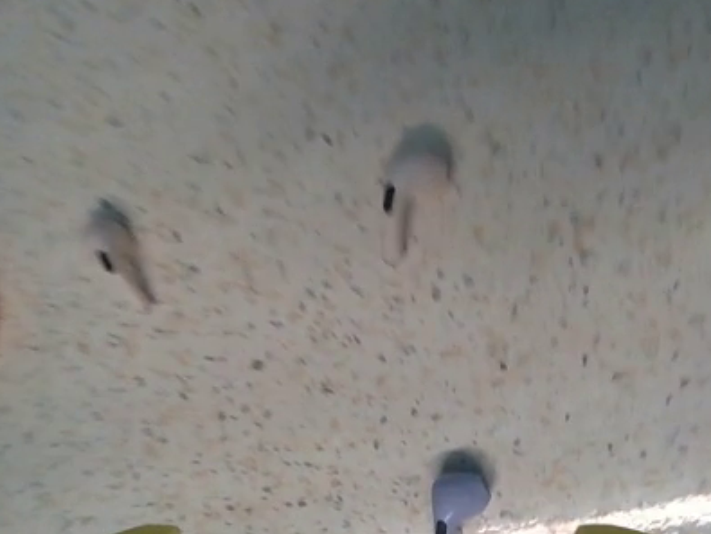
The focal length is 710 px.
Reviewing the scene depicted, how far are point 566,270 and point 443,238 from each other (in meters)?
0.034

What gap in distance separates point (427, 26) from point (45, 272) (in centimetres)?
15.4

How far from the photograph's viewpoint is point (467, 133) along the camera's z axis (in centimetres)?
19.0

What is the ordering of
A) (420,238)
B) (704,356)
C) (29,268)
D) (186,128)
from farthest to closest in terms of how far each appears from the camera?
(29,268), (186,128), (420,238), (704,356)

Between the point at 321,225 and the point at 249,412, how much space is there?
0.215ft

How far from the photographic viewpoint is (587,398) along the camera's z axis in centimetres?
18.6

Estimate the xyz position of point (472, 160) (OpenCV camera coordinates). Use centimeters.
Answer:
(3.1, -2.8, 19.0)

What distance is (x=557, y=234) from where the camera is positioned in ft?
0.605

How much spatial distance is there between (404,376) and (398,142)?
0.219 ft

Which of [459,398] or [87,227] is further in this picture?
[87,227]

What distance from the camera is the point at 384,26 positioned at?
0.637 feet

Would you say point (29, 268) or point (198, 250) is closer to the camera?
point (198, 250)

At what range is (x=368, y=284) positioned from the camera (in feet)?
0.672

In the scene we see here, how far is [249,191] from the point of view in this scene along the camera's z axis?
0.215 meters

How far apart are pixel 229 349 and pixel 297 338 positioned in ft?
0.081

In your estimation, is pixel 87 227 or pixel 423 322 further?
pixel 87 227

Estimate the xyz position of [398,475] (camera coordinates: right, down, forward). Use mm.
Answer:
(13, 63, 208)

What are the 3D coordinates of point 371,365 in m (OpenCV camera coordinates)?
(0.005, 0.029, 0.207)

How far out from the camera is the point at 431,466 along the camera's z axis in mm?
204

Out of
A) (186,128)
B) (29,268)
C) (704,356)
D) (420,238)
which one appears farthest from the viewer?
(29,268)

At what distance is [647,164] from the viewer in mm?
175

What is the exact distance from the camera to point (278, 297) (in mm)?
216

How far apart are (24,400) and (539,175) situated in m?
0.199
